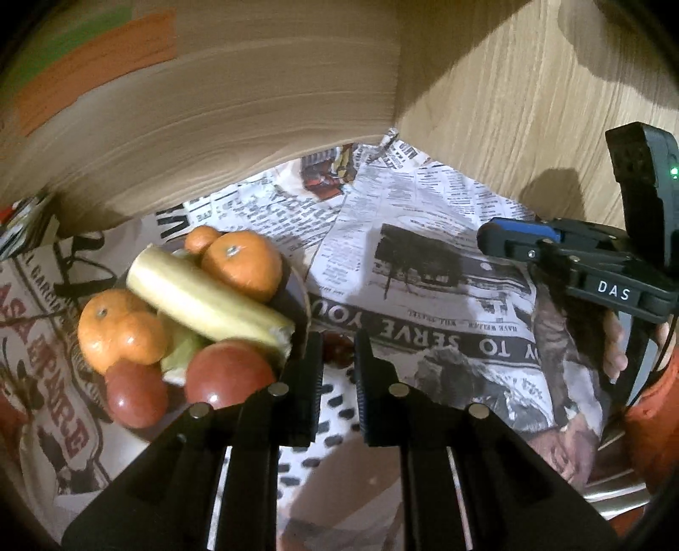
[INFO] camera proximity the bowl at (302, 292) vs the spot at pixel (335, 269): the bowl at (302, 292)
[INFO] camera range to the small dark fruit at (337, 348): 11.4 centimeters
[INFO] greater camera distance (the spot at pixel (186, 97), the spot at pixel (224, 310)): the spot at pixel (186, 97)
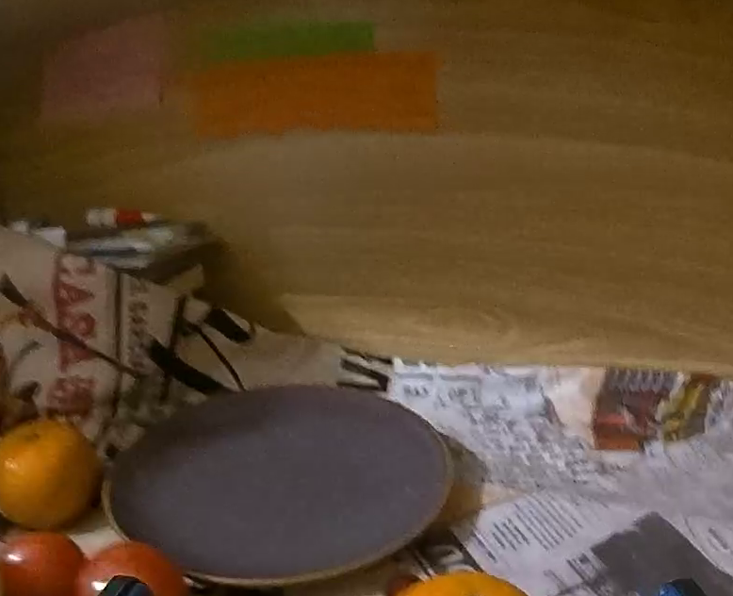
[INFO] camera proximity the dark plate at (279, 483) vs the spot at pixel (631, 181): the dark plate at (279, 483)
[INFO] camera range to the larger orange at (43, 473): 26.8 centimeters
